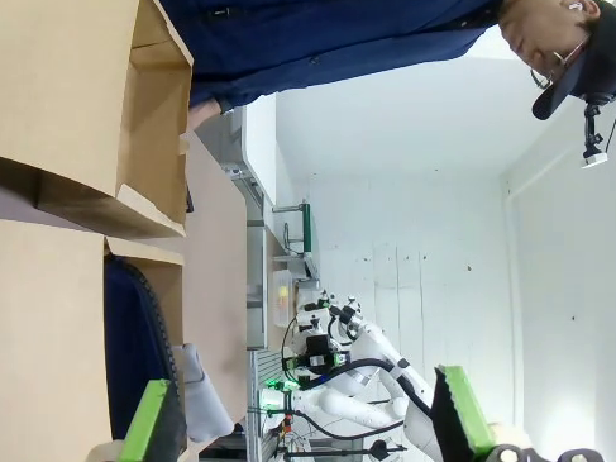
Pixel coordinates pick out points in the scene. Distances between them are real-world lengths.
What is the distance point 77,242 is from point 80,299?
0.042m

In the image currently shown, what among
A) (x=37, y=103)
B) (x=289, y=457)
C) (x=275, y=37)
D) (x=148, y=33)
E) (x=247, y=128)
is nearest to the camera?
(x=37, y=103)

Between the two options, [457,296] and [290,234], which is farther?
[457,296]

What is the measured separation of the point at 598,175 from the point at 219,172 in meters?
2.383

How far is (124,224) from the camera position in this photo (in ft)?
1.508

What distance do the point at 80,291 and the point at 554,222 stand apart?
10.688 ft

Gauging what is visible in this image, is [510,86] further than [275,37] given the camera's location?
Yes

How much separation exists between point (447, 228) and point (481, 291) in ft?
2.015

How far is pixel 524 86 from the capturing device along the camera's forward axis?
109.31 inches

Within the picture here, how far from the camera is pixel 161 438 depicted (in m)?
0.105

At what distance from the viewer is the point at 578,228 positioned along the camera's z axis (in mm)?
2612

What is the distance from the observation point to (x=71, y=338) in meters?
0.294

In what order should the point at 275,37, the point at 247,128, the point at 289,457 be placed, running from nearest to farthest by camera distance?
1. the point at 275,37
2. the point at 247,128
3. the point at 289,457

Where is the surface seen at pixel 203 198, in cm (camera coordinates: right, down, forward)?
(-20.2, -6.5, 86.7)

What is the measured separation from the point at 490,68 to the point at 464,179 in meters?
1.399

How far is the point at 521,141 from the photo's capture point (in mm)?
3386

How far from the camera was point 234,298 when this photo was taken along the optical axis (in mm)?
1074

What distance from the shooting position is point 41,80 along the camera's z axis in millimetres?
269

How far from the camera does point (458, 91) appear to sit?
2.914m

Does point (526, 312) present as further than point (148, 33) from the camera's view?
Yes

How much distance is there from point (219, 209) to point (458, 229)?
3.196 m

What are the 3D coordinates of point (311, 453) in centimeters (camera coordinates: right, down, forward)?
(2.4, 123.8, 235.1)

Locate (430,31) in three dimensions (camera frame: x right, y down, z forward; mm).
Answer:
(186, -305, 636)
